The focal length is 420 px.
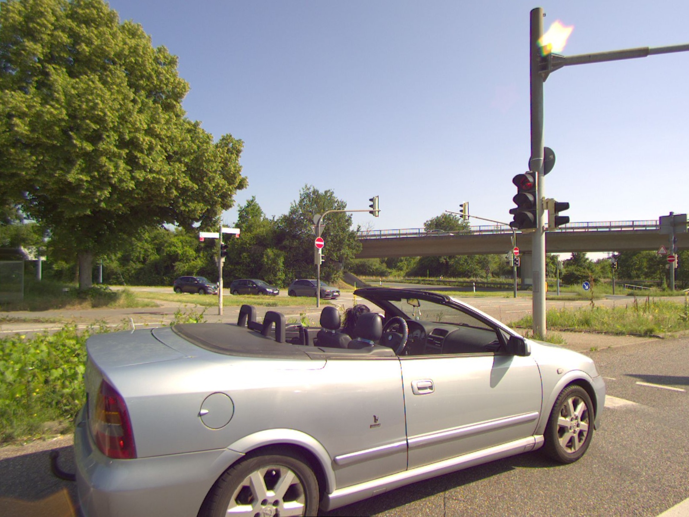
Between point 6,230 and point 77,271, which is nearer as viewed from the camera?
point 77,271

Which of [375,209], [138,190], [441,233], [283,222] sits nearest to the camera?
[138,190]

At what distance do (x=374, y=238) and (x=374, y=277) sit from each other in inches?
976

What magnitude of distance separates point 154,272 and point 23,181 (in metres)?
39.0

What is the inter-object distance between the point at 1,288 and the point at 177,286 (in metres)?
15.6

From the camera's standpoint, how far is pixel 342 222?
165 ft

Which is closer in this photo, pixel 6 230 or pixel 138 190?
pixel 138 190

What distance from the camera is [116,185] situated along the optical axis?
17727mm

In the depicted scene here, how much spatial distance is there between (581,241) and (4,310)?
58.4m

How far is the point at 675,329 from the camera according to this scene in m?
10.2

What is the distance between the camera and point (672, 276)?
226ft

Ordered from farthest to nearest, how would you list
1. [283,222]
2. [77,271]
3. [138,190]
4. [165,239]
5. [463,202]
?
1. [165,239]
2. [283,222]
3. [463,202]
4. [77,271]
5. [138,190]

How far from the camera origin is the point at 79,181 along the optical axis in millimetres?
15870

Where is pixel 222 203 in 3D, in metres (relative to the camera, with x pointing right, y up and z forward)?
(-6.24, 2.68, 21.54)

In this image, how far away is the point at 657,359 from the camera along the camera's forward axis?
23.1 ft

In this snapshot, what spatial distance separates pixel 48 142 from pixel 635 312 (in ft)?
68.8

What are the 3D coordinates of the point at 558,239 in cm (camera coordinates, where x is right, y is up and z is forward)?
(2728, 236, 5517)

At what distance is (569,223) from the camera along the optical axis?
52.8 m

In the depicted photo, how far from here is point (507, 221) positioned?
9307 millimetres

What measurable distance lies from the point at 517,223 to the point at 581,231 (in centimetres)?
5025

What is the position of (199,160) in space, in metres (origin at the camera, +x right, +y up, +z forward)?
(-6.55, 4.22, 18.89)

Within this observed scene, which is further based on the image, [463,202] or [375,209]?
[463,202]

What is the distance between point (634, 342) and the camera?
856cm
